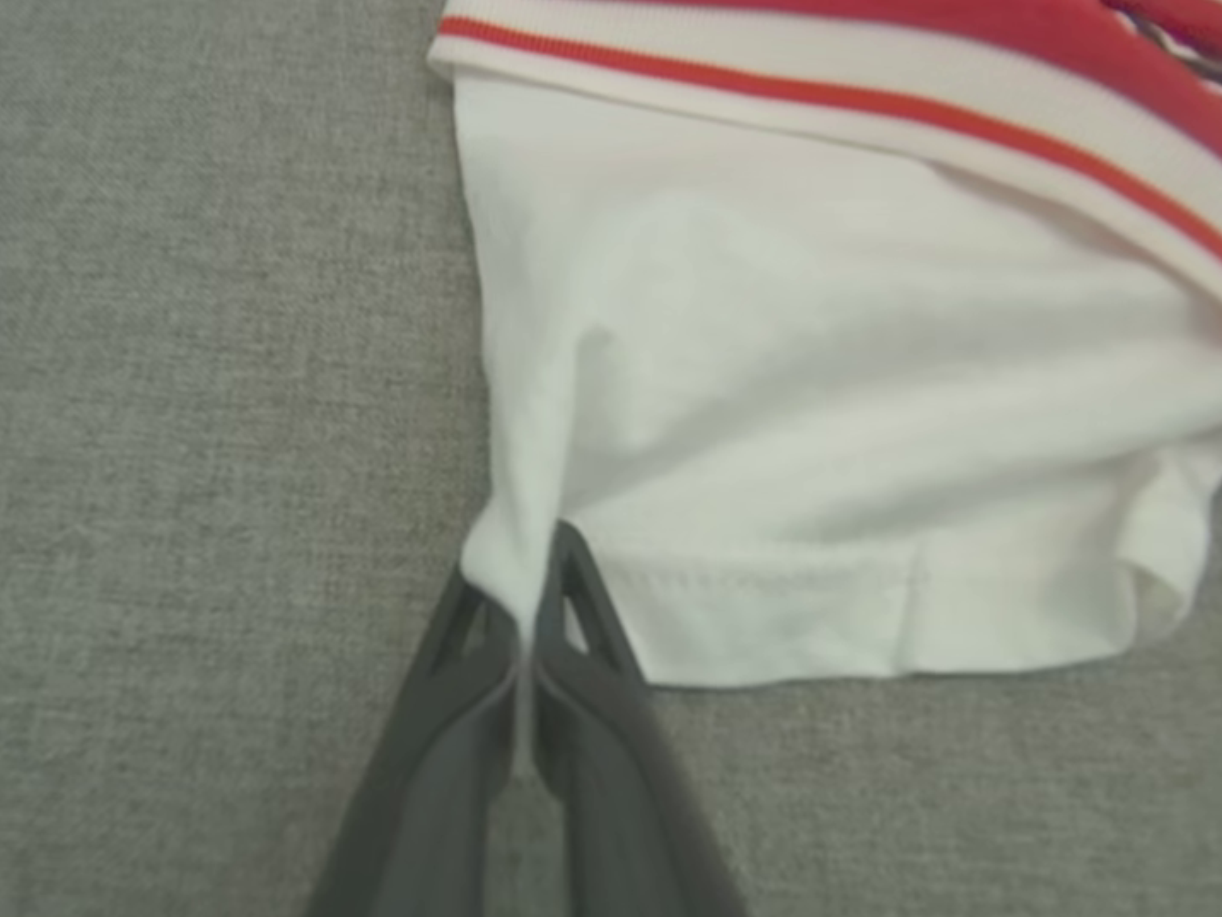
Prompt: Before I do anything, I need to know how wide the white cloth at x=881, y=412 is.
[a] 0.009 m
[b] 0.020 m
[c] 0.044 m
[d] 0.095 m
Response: d

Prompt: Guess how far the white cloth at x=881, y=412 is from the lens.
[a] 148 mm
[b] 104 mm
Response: b

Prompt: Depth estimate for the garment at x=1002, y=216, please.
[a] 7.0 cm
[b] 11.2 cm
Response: b

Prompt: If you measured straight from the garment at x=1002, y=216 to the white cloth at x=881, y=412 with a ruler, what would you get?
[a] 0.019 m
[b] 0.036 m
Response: b

